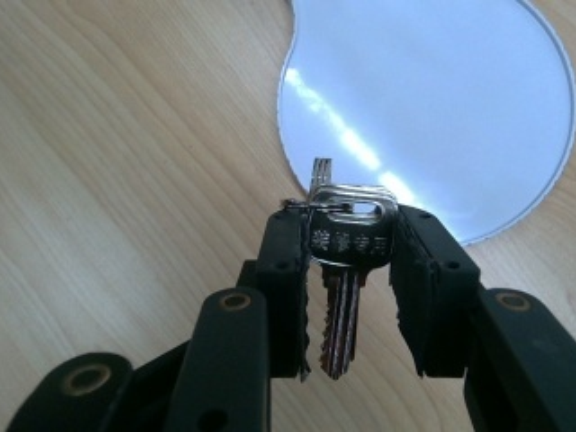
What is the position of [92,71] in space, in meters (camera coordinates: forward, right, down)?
(0.263, -0.127, -0.095)

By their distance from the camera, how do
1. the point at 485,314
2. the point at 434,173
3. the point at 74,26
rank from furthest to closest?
the point at 74,26, the point at 434,173, the point at 485,314

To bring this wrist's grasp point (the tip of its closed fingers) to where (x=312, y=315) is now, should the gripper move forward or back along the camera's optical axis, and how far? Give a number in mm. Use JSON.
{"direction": "forward", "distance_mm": 118}

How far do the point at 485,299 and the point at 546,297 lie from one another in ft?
0.601

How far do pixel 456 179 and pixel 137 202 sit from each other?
0.192 metres

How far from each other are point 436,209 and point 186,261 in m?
0.151

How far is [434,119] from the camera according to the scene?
22.2cm

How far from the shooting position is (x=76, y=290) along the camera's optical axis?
0.252 metres

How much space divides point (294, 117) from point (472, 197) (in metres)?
0.111

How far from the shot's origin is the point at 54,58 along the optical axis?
268 mm

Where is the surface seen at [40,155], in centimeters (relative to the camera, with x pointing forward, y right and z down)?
(26.3, -15.9, -3.9)

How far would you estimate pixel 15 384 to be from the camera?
25.2 cm

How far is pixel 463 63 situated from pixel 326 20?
8.6 cm

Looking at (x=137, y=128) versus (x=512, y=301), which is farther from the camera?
(x=137, y=128)

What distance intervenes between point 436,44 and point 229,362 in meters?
0.234

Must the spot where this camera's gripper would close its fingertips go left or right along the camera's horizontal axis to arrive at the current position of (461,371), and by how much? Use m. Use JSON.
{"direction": "right", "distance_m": 0.018}

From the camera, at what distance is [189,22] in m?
0.257

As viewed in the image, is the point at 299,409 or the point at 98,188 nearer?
the point at 299,409

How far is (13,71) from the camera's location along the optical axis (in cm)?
27.2

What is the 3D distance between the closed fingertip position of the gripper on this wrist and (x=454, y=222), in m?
0.125

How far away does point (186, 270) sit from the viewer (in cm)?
24.3

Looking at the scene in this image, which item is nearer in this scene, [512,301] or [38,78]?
[512,301]

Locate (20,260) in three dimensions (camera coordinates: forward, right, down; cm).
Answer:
(25.9, -16.9, 2.8)

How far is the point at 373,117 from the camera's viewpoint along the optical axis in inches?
8.94

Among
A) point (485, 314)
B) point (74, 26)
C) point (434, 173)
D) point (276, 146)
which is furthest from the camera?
point (74, 26)

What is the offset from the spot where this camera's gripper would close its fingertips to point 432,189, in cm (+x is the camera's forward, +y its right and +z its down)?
(10.4, 6.5, -2.1)

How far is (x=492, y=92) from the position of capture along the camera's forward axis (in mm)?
220
